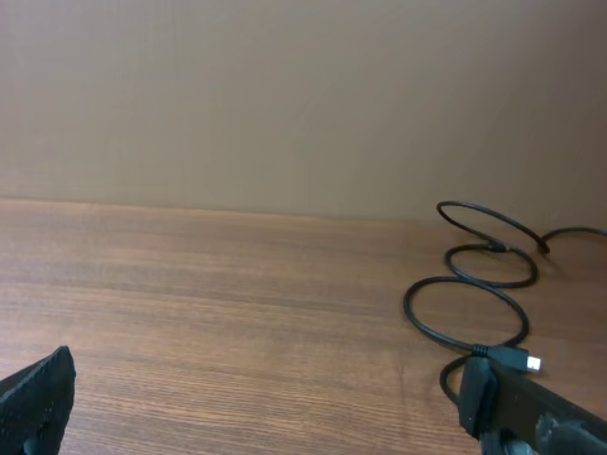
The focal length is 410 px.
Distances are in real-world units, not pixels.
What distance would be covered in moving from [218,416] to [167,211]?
396 millimetres

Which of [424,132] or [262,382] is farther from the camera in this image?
[424,132]

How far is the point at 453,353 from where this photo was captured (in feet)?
1.24

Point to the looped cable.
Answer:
(477, 285)

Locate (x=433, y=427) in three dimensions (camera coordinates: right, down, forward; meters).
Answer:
(0.094, 0.146, 0.305)

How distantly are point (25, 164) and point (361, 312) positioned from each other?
57.7 cm

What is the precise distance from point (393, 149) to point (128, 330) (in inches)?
16.42

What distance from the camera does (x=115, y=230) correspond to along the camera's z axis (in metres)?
0.56

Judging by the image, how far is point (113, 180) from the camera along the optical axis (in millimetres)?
631

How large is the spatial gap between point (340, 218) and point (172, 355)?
0.35 m

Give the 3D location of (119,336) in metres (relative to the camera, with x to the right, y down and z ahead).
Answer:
(-0.172, 0.102, 0.369)

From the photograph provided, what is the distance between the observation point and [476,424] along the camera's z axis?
0.09m

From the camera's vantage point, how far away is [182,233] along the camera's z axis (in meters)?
0.57

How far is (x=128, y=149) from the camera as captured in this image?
1.997ft

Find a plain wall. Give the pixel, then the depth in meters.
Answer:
(251, 103), 0.571 meters

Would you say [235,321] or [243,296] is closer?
[235,321]

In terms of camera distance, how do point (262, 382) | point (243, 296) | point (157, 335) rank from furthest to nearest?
point (243, 296)
point (157, 335)
point (262, 382)

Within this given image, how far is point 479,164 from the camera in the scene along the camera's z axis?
59.1 cm

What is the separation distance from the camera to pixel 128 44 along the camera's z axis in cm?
54.5
